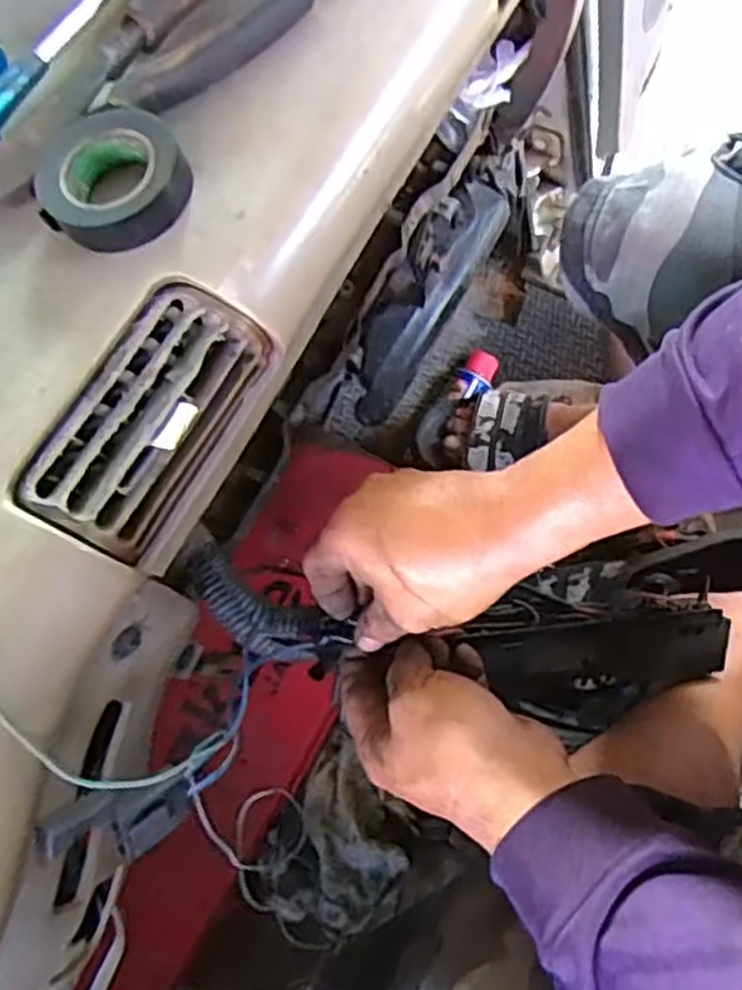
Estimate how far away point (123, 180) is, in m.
0.318
